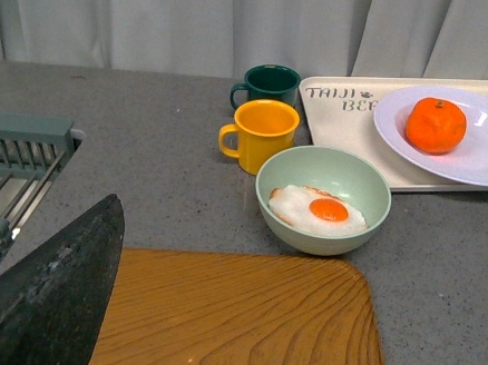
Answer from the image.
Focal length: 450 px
Question: Compute the distance along the gripper's forward axis from the finger tips to the wooden board at (x=231, y=324). Roughly is fine.
Answer: About 16 cm.

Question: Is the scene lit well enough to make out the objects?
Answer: Yes, the light is fairly even and the objects on the counter are easy to make out.

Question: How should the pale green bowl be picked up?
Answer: Grip it by the rim and keep it level so the egg inside doesn't slide out.

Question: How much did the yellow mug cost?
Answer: The photo can't tell me that.

